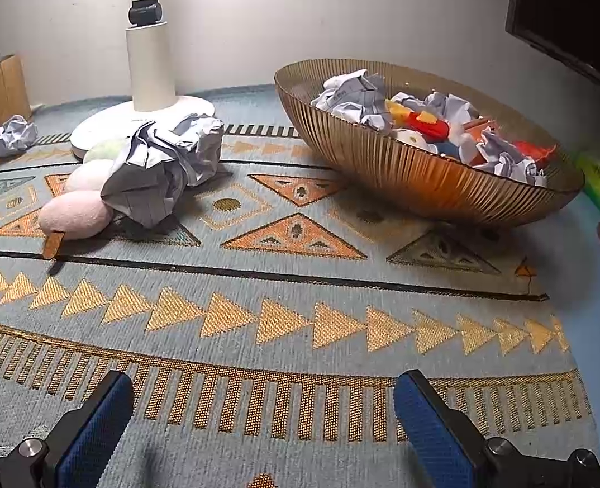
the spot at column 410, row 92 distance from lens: 35 cm
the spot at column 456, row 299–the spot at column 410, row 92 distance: 27 cm
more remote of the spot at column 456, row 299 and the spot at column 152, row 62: the spot at column 152, row 62
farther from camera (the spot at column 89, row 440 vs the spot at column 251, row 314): the spot at column 251, row 314
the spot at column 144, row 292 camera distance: 17 cm
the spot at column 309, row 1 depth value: 33 cm
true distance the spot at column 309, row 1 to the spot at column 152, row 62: 19 cm
